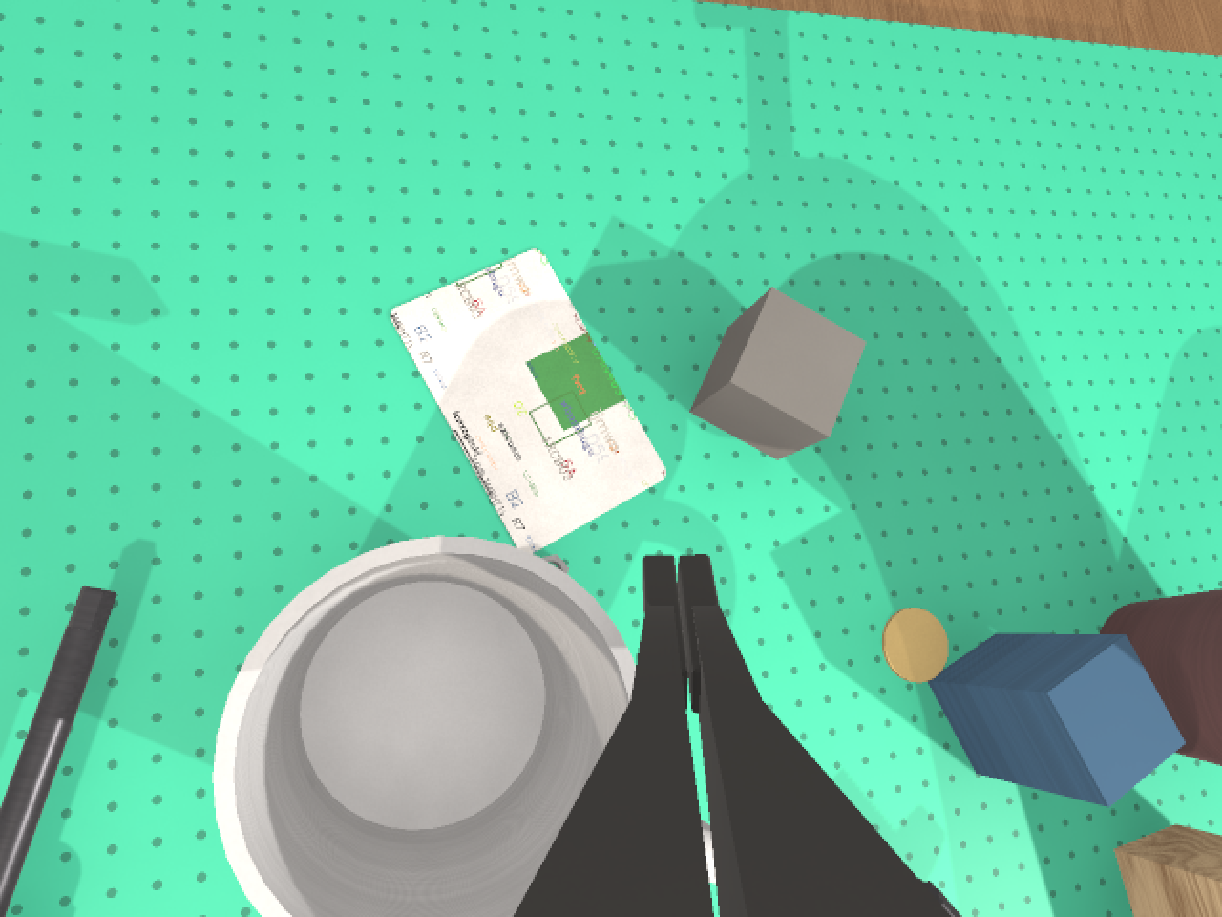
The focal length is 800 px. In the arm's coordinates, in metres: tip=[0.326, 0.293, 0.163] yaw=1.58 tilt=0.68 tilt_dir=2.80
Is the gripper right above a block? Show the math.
Block: pixel (779, 377)
Spot straight below the gripper: (582, 591)
Gap right in the picture ≈ 0.052 m
Gap up in the picture ≈ 0.061 m
Picture right, in the arm's axes = (cos(yaw), sin(yaw)) = (cos(1.58), sin(1.58)) = (-0.009, 1.000)
Picture up, in the arm's axes = (-sin(yaw), cos(yaw)) = (-1.000, -0.009)
Move = gap right * picture right + gap up * picture up = 0.052 * (-0.009, 1.000) + 0.061 * (-1.000, -0.009) = (-0.061, 0.051) m
Goal = tip + move = (0.326, 0.293) + (-0.061, 0.051) = (0.265, 0.344) m
Distance to move = sqrt((-0.061)^2 + 0.051^2) = 0.080 m
Lined up (within 0.02 m)? 0.080 >= 0.02, so no
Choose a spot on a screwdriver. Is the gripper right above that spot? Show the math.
Screwdriver: pixel (50, 734)
Spot straight below the gripper: (582, 591)
Gap right in the picture ≈ -0.131 m
Gap up in the picture ≈ -0.035 m
Picture right, in the arm's axes = (cos(yaw), sin(yaw)) = (cos(1.58), sin(1.58)) = (-0.009, 1.000)
Picture up, in the arm's axes = (-sin(yaw), cos(yaw)) = (-1.000, -0.009)
Move = gap right * picture right + gap up * picture up = -0.131 * (-0.009, 1.000) + (-0.035) * (-1.000, -0.009) = (0.036, -0.131) m
Goal = tip + move = (0.326, 0.293) + (0.036, -0.131) = (0.362, 0.162) m
Distance to move = sqrt(0.036^2 + (-0.131)^2) = 0.136 m
Lined up (within 0.02 m)? 0.136 >= 0.02, so no
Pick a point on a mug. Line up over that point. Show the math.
Mug: pixel (417, 732)
Spot straight below the gripper: (582, 591)
Gap right in the picture ≈ -0.047 m
Gap up in the picture ≈ -0.039 m
Picture right, in the arm's axes = (cos(yaw), sin(yaw)) = (cos(1.58), sin(1.58)) = (-0.009, 1.000)
Picture up, in the arm's axes = (-sin(yaw), cos(yaw)) = (-1.000, -0.009)
Move = gap right * picture right + gap up * picture up = -0.047 * (-0.009, 1.000) + (-0.039) * (-1.000, -0.009) = (0.039, -0.047) m
Goal = tip + move = (0.326, 0.293) + (0.039, -0.047) = (0.365, 0.246) m
Distance to move = sqrt(0.039^2 + (-0.047)^2) = 0.061 m
Lined up before the move (within 0.02 m)? 0.061 >= 0.02, so no
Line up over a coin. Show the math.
Coin: pixel (915, 644)
Spot straight below the gripper: (582, 591)
Gap right in the picture ≈ 0.113 m
Gap up in the picture ≈ -0.017 m
Picture right, in the arm's axes = (cos(yaw), sin(yaw)) = (cos(1.58), sin(1.58)) = (-0.009, 1.000)
Picture up, in the arm's axes = (-sin(yaw), cos(yaw)) = (-1.000, -0.009)
Move = gap right * picture right + gap up * picture up = 0.113 * (-0.009, 1.000) + (-0.017) * (-1.000, -0.009) = (0.016, 0.113) m
Goal = tip + move = (0.326, 0.293) + (0.016, 0.113) = (0.342, 0.406) m
Distance to move = sqrt(0.016^2 + 0.113^2) = 0.114 m
Lined up before the move (within 0.02 m)? 0.114 >= 0.02, so no
